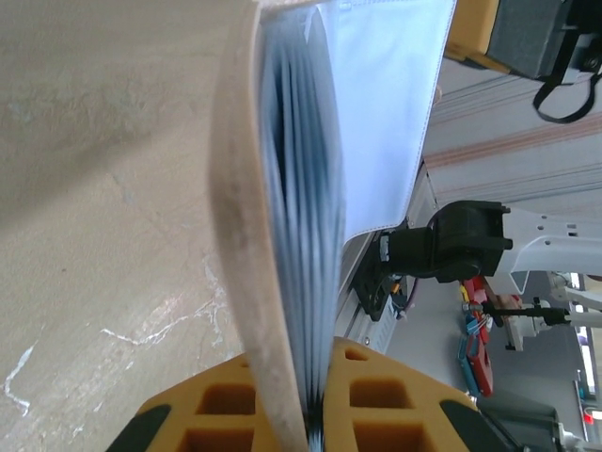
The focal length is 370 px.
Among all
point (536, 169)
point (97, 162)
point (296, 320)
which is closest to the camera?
point (296, 320)

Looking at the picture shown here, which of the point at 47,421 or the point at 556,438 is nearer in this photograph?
the point at 47,421

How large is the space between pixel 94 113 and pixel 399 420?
0.22m

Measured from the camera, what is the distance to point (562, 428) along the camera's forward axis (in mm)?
2536

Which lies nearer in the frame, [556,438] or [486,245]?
[486,245]

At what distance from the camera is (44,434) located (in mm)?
169

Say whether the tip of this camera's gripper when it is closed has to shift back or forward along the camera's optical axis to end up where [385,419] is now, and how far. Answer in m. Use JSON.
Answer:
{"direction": "back", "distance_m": 0.036}

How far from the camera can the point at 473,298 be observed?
856 millimetres

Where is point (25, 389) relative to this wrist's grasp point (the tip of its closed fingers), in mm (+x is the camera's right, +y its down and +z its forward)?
(-125, 41, 72)

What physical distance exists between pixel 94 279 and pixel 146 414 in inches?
6.32

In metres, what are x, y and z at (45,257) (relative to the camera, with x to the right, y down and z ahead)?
(-0.124, 0.017, 0.179)

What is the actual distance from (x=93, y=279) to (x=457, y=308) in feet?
2.55

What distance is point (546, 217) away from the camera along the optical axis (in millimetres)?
402

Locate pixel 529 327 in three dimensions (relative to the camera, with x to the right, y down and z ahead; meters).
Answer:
(0.779, 0.348, 1.220)

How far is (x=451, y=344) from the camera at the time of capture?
72.5 cm

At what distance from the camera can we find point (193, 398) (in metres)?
0.07

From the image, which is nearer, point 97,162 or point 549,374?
point 97,162

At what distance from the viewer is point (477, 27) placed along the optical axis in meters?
0.16

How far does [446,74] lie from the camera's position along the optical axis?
63.4cm

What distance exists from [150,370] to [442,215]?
0.36 m

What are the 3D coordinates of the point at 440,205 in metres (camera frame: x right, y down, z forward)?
(0.306, -0.038, 0.780)

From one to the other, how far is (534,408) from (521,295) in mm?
2394

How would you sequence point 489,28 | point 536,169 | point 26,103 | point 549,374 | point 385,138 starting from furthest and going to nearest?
point 549,374 > point 536,169 > point 26,103 > point 489,28 > point 385,138

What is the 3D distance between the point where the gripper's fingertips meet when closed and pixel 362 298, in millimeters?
356

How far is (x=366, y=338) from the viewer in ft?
1.43

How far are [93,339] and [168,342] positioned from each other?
0.05 metres

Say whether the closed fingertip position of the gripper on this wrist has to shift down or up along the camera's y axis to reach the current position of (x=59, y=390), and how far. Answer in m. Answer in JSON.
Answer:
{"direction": "down", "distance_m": 0.047}
